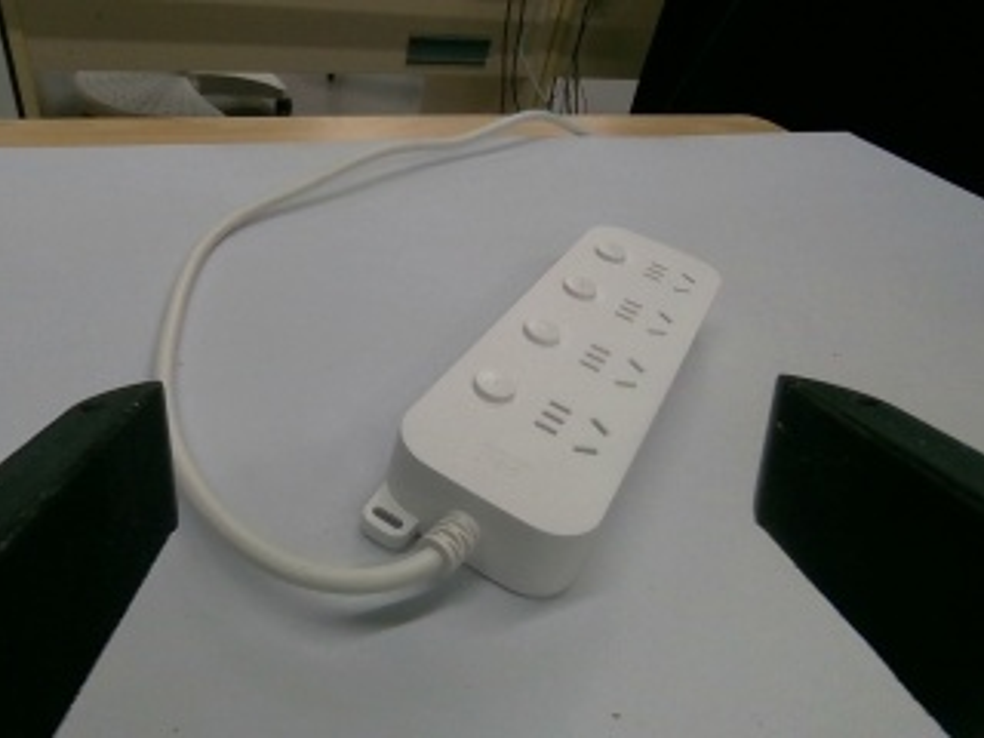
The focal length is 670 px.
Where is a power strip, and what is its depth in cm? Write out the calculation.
Location: (521, 435)
Edge pixels: (460, 362), (636, 450)
Span in pixels = sqrt((636 - 460)^2 + (450 - 362)^2) = 197 px
Physical span ≈ 6.5 cm
Distance from the camera = focal length * physical span / span in pixels = 670 * 6.5 / 197 = 22.1 cm
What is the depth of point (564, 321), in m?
0.265
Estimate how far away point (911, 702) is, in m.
0.192
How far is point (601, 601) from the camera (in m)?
0.204
